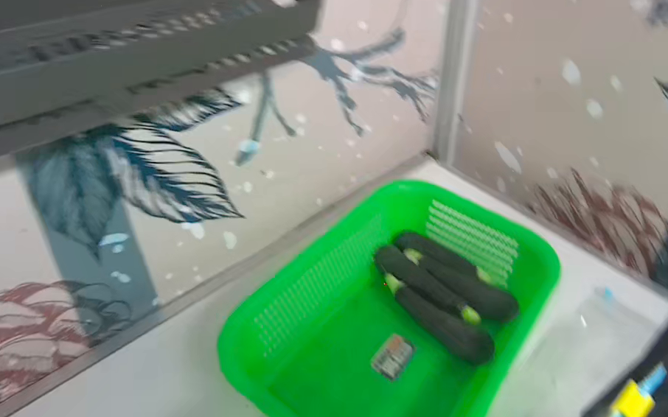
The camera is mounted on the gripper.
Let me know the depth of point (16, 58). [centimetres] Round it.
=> Approximately 41 cm.
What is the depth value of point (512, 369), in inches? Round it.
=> Close to 24 in.
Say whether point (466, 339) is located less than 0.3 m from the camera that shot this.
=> no
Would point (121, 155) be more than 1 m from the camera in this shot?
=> no
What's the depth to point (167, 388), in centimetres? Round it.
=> I'd say 60 cm.
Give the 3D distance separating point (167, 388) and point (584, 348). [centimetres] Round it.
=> Roughly 50 cm in a straight line.
